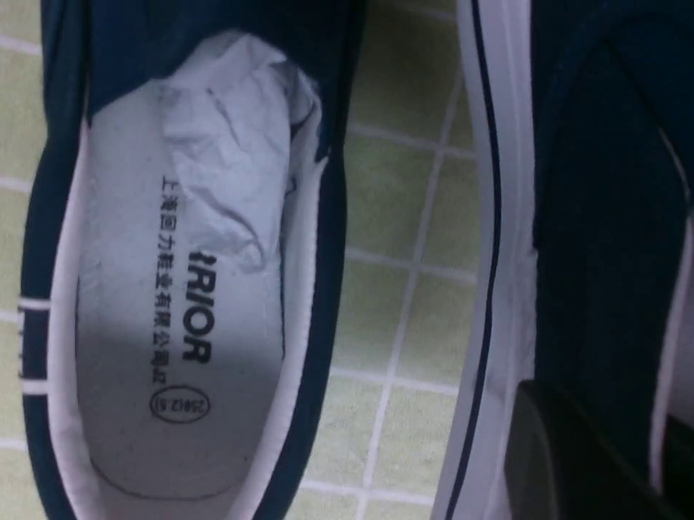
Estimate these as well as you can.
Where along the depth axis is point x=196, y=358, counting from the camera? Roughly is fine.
186 millimetres

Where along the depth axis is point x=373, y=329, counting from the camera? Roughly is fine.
219 millimetres

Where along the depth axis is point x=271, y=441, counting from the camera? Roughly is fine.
150 millimetres

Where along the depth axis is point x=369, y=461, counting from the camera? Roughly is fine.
223 millimetres

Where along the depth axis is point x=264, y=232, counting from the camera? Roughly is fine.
180 millimetres

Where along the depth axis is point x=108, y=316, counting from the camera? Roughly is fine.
179 millimetres

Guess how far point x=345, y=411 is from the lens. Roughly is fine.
220 millimetres

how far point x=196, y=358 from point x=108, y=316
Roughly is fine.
27 millimetres

